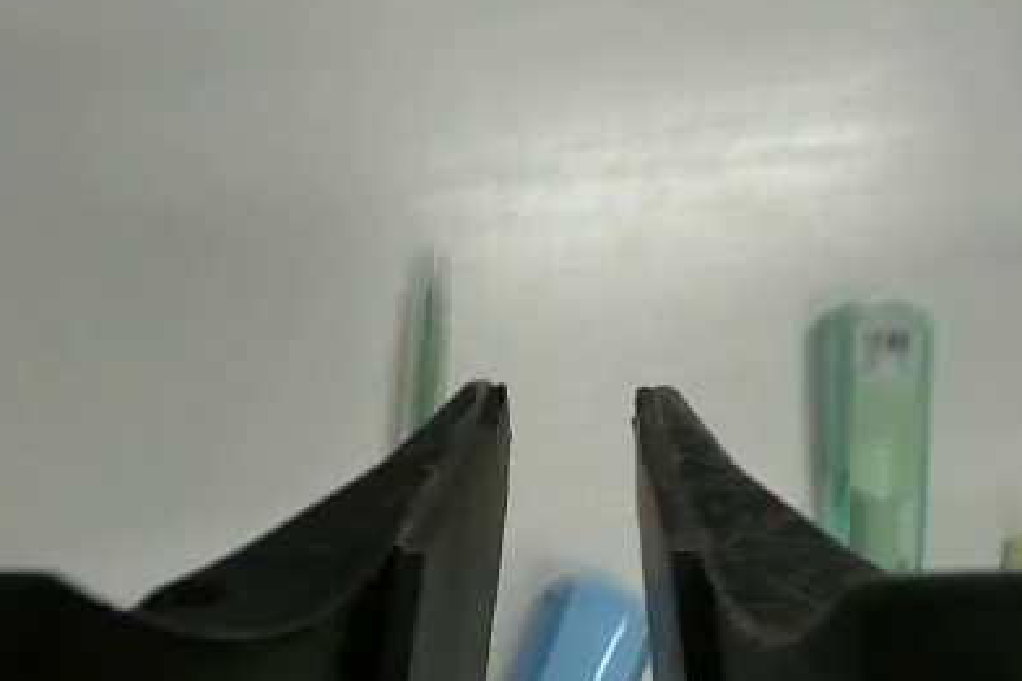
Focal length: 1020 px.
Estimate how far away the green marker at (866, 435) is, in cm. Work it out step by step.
Physical size ≈ 2.9 cm
Opposite edges: (812, 435), (929, 435)
Size in the image = 929 - 812 = 117 px
Distance from the camera = focal length × physical size / size in the image = 1020 × 2.9 / 117 = 25.3 cm
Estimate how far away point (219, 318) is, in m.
0.232
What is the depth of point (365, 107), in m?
0.247
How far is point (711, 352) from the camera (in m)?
0.255
